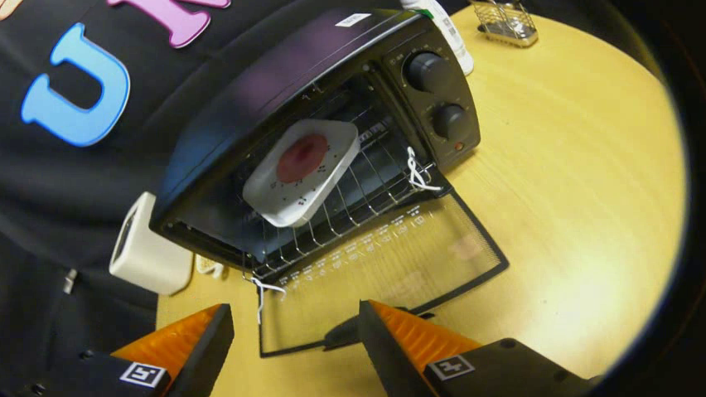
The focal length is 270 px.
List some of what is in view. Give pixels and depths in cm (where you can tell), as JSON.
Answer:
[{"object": "wooden table", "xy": [579, 202]}, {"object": "black toaster oven", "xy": [304, 128]}, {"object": "small wire basket", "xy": [506, 20]}, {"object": "white plate", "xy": [301, 173]}, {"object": "white bottle", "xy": [452, 33], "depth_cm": 31.0}]

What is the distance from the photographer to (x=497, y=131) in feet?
0.965

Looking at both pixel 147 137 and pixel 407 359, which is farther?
pixel 147 137

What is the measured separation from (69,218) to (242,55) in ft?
2.474

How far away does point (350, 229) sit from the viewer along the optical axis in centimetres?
27.6

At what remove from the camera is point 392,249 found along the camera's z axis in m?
0.284

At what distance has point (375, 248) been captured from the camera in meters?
0.296

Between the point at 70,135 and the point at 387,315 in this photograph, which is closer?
the point at 387,315

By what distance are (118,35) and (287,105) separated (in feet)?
1.964

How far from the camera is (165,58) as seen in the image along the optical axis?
1.382 ft

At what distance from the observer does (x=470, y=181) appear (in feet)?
0.935

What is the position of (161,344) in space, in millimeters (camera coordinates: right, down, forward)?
(-76, 73, 77)

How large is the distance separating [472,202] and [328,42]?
225 mm

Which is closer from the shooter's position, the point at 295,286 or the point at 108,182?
the point at 295,286

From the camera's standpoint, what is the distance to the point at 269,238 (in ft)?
1.071

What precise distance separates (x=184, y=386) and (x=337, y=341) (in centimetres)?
21.6

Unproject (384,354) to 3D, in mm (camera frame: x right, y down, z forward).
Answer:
(18, 77, 100)

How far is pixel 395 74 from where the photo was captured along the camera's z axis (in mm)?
185
